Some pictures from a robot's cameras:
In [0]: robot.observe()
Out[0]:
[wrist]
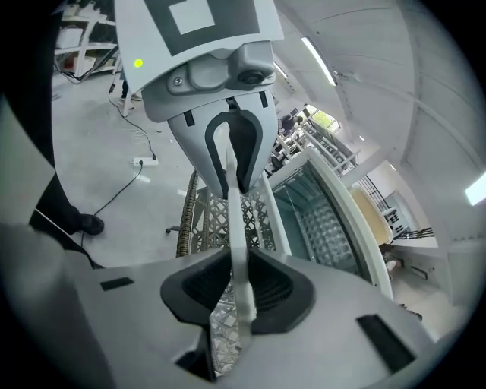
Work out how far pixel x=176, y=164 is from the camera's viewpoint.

109.2 centimetres

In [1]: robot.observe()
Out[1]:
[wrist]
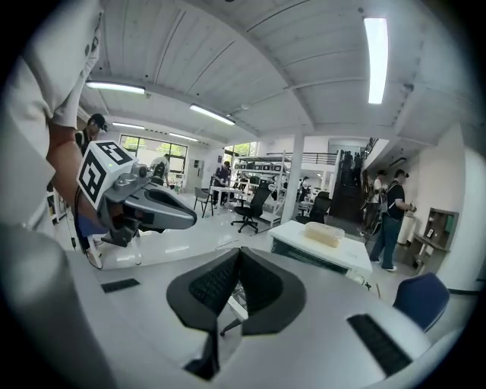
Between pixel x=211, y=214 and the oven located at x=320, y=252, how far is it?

329.8 centimetres

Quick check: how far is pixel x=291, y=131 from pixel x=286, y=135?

21.0 centimetres

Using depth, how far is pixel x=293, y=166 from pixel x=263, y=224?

188.3 centimetres

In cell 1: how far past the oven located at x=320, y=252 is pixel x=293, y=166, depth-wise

278.8 centimetres

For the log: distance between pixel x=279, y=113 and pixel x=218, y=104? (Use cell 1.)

160.8 centimetres

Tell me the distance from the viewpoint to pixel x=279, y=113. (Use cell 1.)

258.0 centimetres

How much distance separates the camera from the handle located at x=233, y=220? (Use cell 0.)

12.4 centimetres

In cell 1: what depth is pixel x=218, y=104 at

252.2 centimetres

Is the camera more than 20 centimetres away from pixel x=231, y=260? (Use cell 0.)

No

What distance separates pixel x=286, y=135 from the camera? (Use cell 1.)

334.1 centimetres

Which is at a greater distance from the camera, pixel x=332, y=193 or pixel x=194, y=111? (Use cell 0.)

Pixel x=332, y=193

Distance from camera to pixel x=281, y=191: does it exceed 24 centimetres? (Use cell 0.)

Yes

